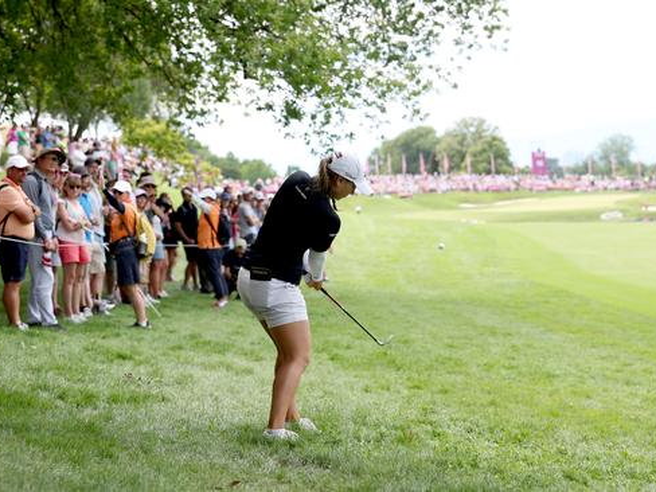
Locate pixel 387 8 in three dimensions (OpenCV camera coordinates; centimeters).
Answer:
(145, -574, 2260)

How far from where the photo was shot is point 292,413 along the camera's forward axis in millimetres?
7603

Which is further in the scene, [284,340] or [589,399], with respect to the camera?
[589,399]

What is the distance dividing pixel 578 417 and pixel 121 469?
493 cm

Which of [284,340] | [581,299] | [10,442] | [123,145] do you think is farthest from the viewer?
[123,145]

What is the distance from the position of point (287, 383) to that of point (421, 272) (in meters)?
22.8

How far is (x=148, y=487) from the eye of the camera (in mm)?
5307

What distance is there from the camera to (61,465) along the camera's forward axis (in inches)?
218

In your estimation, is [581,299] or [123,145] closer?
[581,299]

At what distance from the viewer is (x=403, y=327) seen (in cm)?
1631

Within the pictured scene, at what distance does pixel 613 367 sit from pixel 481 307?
834 cm

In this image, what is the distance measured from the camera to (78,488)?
512 cm

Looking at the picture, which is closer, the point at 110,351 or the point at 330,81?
the point at 110,351

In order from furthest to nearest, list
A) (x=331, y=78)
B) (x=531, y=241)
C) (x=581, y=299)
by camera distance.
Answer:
1. (x=531, y=241)
2. (x=581, y=299)
3. (x=331, y=78)

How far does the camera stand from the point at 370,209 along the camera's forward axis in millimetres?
72670

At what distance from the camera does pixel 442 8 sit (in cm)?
2308

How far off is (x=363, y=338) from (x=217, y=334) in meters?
2.25

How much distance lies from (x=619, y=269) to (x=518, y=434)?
22576 millimetres

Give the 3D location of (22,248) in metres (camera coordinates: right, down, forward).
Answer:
(-3.87, 0.03, 11.87)

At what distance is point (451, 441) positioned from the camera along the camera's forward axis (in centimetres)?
760

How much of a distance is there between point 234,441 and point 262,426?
24.4 inches

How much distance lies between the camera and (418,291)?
24518 mm

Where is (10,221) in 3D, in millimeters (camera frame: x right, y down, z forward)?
(-3996, -313, 11781)
